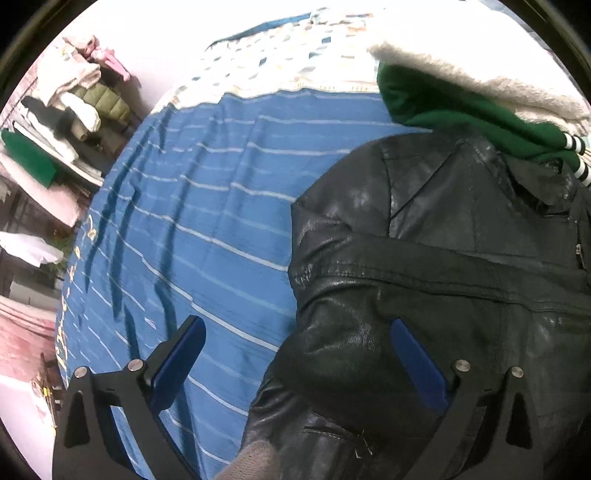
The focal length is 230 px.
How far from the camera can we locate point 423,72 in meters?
0.142

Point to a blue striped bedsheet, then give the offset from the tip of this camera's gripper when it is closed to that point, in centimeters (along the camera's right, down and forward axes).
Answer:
(207, 207), offset (-10.5, -8.4, 12.1)

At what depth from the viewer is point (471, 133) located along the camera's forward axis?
16.2 centimetres

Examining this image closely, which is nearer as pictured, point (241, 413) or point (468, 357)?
point (468, 357)

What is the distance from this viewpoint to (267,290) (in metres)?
0.190

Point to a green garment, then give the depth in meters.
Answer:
(454, 111), 0.172 meters

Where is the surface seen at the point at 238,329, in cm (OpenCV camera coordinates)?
(-5.1, 7.0, 18.4)

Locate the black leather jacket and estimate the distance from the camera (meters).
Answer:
[425, 266], 0.138 meters

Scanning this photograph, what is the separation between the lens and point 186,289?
216mm

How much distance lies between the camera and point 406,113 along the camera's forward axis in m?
0.204

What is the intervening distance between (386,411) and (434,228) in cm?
13.6

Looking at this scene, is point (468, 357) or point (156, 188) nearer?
point (468, 357)

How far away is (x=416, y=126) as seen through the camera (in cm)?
20.7

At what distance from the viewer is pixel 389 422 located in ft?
0.345

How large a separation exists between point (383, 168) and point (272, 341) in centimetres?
17.4

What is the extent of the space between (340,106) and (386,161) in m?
0.132

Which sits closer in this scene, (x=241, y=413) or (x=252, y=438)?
(x=252, y=438)

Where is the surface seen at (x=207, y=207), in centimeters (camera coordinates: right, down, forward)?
(-10.5, -4.9, 25.0)

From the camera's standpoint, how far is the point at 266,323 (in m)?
0.180

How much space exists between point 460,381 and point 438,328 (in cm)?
8.6

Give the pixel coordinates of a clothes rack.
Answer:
[70,111]
